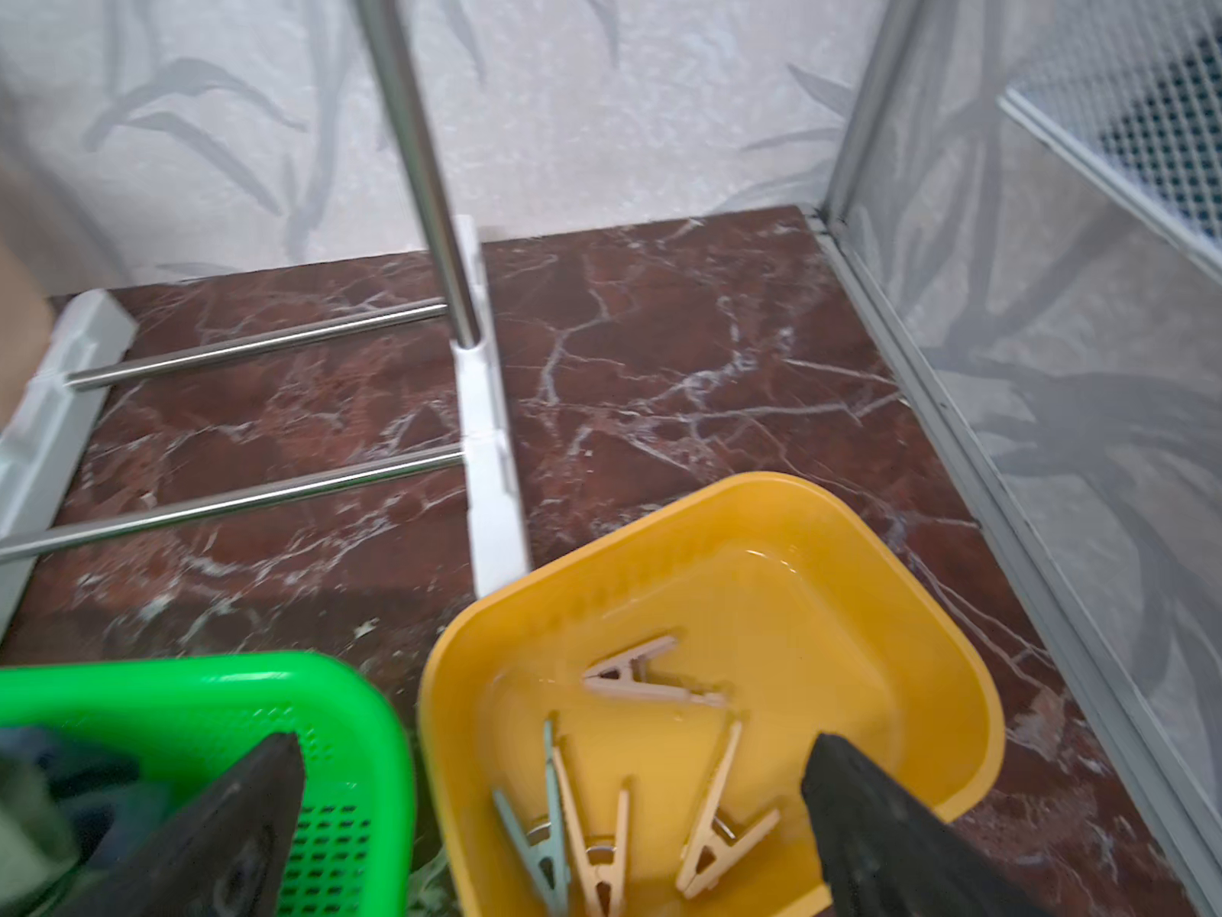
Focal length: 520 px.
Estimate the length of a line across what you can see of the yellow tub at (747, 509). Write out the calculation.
Physical span: about 24.3 cm
Opposite edges: (448, 854), (945, 610)
Span in pixels = sqrt((945 - 448)^2 + (854 - 610)^2) = 554 px
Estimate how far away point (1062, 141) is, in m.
0.213
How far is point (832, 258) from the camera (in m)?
0.503
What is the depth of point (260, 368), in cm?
48.3
